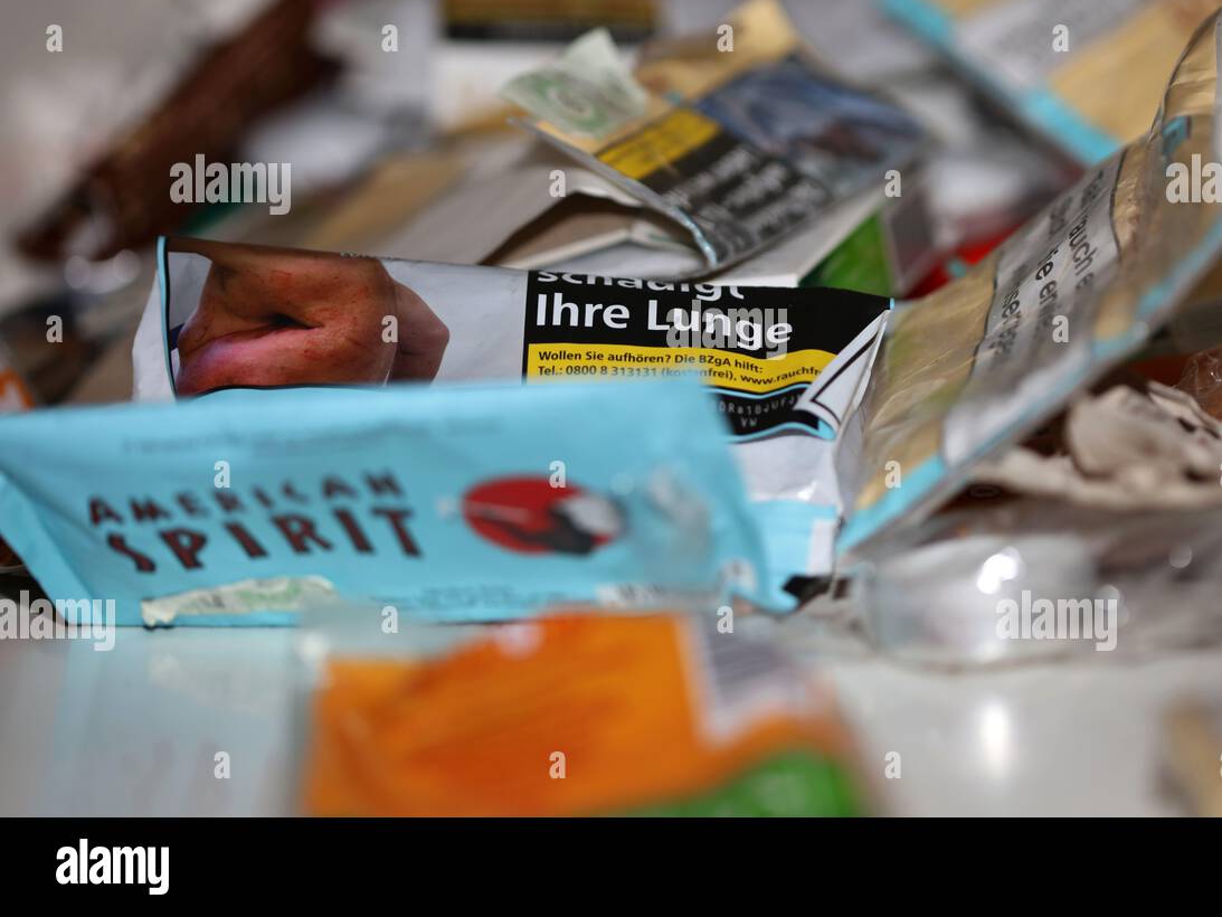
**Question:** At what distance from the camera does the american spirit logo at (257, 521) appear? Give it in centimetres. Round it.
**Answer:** 32 centimetres.

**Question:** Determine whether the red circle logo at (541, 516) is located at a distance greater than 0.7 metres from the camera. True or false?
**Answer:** False.

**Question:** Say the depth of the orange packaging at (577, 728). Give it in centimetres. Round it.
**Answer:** 31 centimetres.

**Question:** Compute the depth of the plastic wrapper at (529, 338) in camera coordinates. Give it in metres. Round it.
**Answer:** 0.34 metres.

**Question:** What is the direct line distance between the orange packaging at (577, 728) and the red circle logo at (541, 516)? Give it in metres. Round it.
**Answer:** 0.04 metres.

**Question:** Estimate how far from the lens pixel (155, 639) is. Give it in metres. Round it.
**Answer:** 0.34 metres.

